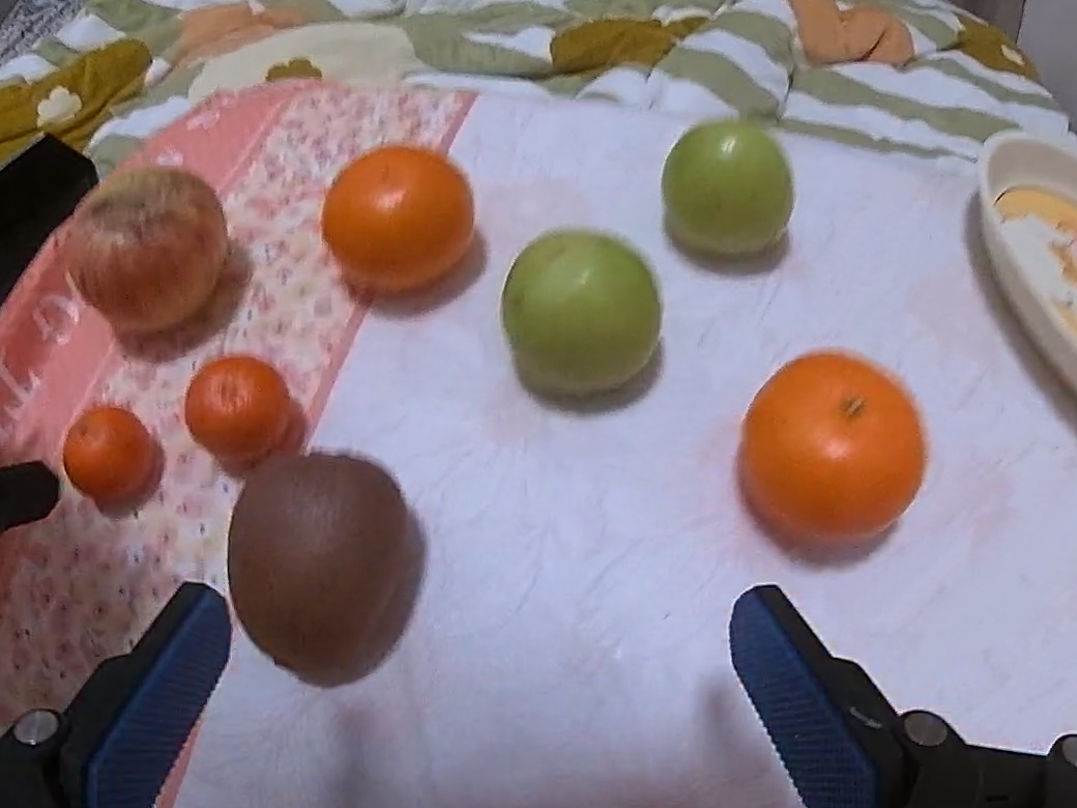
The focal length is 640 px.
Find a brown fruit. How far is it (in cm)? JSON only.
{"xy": [319, 527], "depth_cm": 15.8}
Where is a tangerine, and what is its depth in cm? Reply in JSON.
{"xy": [400, 209], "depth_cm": 21.0}
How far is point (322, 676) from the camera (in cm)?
17.5
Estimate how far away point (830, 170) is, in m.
0.260
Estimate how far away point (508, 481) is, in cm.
20.1
